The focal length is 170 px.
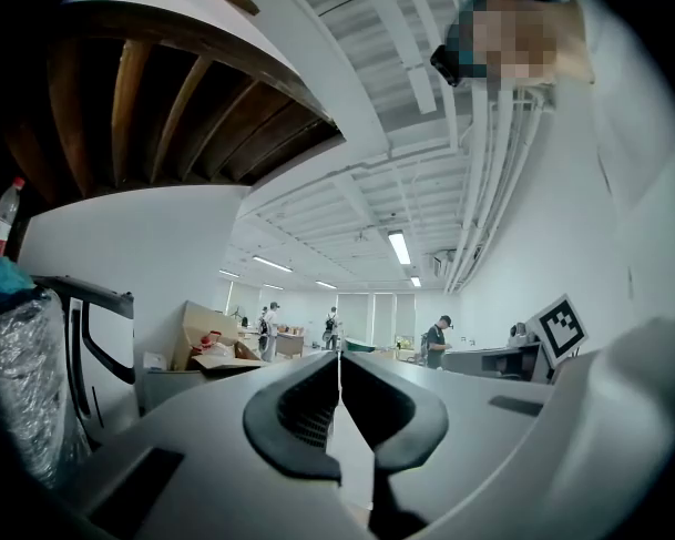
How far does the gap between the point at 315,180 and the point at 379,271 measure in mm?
3634

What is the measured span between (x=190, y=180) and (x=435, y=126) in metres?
1.976

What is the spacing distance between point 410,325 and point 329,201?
4591 millimetres

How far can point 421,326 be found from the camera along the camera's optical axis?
15.429 feet

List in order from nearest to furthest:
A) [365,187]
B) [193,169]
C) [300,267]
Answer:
[193,169], [365,187], [300,267]

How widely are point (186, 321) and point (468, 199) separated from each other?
107.92 inches

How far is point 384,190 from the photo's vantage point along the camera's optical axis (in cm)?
177.5

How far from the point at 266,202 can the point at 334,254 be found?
223.7 centimetres

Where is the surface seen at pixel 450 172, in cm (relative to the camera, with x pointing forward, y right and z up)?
(135.7, 113.4, 98.1)

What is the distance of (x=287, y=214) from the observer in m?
2.434

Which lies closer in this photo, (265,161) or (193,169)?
(193,169)

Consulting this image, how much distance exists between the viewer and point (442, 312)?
14.869 feet

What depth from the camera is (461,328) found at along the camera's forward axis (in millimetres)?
4021

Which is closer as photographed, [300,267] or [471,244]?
[471,244]

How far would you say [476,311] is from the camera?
111.99 inches

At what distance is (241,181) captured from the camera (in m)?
1.554

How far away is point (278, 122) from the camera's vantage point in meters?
0.895

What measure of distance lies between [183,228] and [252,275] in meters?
3.625

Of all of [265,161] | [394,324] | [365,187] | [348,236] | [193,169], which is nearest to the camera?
[193,169]

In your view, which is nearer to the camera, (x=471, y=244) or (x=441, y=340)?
(x=471, y=244)

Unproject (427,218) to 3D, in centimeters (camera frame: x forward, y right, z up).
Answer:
(214.9, 126.5, 72.1)

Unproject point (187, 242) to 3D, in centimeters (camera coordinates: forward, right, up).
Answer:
(118.4, -132.6, 24.8)

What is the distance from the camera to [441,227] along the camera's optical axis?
7.538ft
